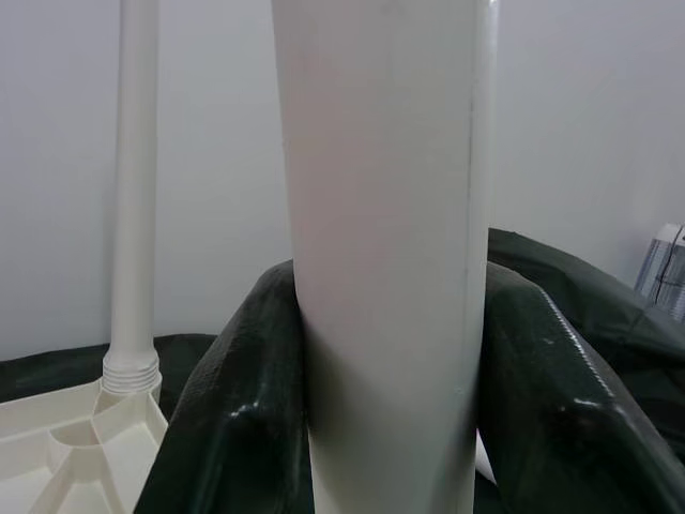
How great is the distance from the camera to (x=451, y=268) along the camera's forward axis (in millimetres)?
61

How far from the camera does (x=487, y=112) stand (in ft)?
0.199

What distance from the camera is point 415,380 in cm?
6.4

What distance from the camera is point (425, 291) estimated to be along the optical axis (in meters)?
0.061

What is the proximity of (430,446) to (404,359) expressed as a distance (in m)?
0.017

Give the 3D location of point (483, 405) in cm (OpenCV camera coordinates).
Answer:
(2.2, 2.4, 7.0)

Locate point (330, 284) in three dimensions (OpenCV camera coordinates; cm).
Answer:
(-0.3, 0.4, 6.5)

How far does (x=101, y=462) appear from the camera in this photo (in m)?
0.375

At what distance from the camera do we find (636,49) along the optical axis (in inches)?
32.40

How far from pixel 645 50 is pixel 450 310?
1030 millimetres

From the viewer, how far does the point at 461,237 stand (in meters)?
0.061

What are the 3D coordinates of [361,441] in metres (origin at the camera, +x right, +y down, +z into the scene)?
(0.002, 0.030, 0.071)

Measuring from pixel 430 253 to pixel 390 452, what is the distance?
3.4cm

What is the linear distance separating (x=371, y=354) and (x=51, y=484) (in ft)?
1.349

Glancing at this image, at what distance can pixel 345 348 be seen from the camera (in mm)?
66

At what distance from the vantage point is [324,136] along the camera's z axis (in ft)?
0.200

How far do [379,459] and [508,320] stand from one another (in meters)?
0.031

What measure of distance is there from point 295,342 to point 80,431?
16.24 inches
